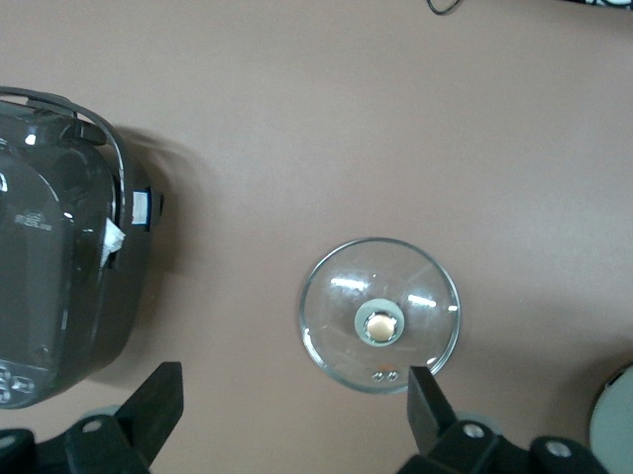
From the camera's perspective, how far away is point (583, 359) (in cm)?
55.5

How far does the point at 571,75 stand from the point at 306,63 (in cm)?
38.0

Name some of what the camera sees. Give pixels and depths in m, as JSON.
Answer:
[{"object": "lid", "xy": [379, 315], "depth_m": 0.528}]

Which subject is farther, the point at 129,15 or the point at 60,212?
the point at 129,15

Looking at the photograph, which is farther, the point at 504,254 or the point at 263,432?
the point at 263,432

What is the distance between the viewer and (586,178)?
0.544 m

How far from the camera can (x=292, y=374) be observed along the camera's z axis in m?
0.602

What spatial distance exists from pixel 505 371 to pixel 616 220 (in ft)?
0.890

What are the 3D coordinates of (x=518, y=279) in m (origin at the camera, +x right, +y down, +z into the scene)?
(0.299, 0.063, 0.561)

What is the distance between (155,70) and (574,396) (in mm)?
807

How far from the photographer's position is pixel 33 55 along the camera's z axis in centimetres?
62.0

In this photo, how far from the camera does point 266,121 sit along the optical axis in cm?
58.7

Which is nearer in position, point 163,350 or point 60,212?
point 60,212

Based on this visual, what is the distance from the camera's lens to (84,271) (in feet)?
1.475

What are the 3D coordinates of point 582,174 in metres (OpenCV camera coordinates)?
(0.383, -0.090, 0.545)

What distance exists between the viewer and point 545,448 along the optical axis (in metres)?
0.096

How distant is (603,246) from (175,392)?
61.9 centimetres

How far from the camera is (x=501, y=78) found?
21.66 inches
